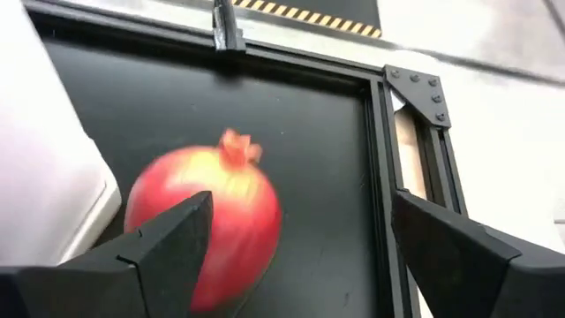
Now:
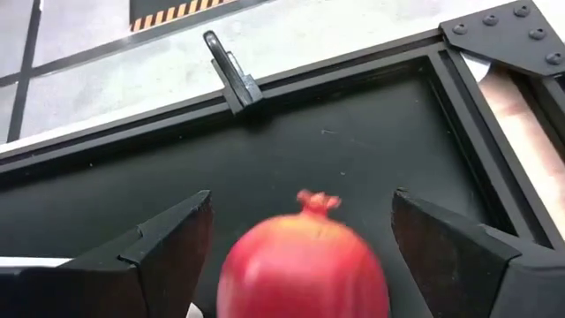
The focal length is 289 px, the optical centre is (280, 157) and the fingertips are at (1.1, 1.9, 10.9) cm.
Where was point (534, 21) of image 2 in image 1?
[437, 91]
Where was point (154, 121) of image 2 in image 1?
[151, 27]
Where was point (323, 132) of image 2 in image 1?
[277, 100]
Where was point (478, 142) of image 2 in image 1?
[382, 155]
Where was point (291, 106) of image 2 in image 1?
[260, 73]
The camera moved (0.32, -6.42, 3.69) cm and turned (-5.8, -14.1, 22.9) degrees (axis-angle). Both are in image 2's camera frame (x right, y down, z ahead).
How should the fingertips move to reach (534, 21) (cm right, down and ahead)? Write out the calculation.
In image 1: (437, 91)
Lens distortion: small
Without the rotation = (437, 91) rotated by (5.8, 14.1, -22.9) degrees = (497, -41)
Disparity in y = -41 - 21 = -62 px
Pixels from centre = -41 - 157 = -198 px
Depth = (focal length * move down - pixels from centre * move ahead) / disparity = (289 * (-6.42) - (-198) * 3.69) / (-62) = (-1855.38 - (-730.62)) / (-62) = -1124.76 / (-62) = 18.1 cm
Right of the camera ≈ 16.1 cm
Down from the camera ≈ -8.7 cm
Offset = (right, down, depth) - fingertips = (16.1, -8.7, 18.1) - (1.1, 1.9, 10.9) = (15.0, -10.6, 7.2) cm
Between the fingers? no
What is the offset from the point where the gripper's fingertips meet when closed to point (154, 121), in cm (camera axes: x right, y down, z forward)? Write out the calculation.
In image 1: (151, 27)
Lens distortion: small
Without the rotation = (151, 27) rotated by (5.8, 14.1, -22.9) degrees = (182, 50)
Disparity in y = 50 - 121 = -71 px
Pixels from centre = 50 - 157 = -107 px
Depth = (focal length * move down - pixels from centre * move ahead) / disparity = (289 * (-6.42) - (-107) * 3.69) / (-71) = (-1855.38 - (-394.83)) / (-71) = -1460.55 / (-71) = 20.6 cm
Right of the camera = (x - centre x) * depth / focal length = (154 - 280) * 20.6 / 289 = -9.0 cm
Down from the camera = (y - centre y) * depth / focal length = (121 - 157) * 20.6 / 289 = -2.6 cm
Offset = (right, down, depth) - fingertips = (-9.0, -2.6, 20.6) - (1.1, 1.9, 10.9) = (-10.1, -4.5, 9.7) cm
Between the fingers? no
